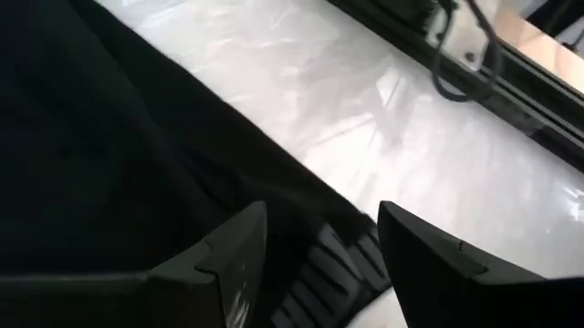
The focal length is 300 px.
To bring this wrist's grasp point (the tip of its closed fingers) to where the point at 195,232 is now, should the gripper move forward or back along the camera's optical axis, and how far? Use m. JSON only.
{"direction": "forward", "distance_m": 0.048}

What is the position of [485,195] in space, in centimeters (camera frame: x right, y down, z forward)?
(15.1, 2.4, 23.0)

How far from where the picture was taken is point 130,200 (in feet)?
0.511

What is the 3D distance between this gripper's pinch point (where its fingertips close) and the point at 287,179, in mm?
79

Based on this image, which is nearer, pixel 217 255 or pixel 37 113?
pixel 217 255

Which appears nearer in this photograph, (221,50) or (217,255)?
(217,255)

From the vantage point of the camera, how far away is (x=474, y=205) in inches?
8.78

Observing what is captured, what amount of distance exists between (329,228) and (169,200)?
0.093 m

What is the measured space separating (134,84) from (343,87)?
0.484 feet

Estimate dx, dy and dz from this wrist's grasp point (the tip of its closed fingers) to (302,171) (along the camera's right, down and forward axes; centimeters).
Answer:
(-0.4, -1.4, 8.2)

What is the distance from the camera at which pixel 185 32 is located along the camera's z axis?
214 millimetres

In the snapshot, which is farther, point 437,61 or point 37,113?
point 437,61

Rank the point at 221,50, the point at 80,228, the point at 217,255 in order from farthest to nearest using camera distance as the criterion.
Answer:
the point at 221,50 → the point at 80,228 → the point at 217,255

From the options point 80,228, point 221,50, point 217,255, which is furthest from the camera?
point 221,50

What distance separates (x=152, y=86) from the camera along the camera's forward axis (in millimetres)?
186

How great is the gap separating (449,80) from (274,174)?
191 millimetres

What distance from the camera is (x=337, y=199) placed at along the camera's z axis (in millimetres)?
189

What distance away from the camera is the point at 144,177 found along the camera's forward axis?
0.161 meters

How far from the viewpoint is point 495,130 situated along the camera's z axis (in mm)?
264

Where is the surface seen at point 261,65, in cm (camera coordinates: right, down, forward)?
(-2.3, -7.5, 22.0)

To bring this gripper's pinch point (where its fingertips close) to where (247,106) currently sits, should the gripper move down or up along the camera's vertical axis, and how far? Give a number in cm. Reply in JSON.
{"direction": "up", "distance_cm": 5.9}

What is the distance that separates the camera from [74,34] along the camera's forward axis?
6.98 inches

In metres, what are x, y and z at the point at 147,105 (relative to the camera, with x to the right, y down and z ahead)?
(-0.089, -0.037, 0.180)

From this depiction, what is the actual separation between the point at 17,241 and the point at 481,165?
0.304m

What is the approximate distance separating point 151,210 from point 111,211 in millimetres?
19

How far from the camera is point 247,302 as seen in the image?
82mm

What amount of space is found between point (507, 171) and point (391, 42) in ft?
0.489
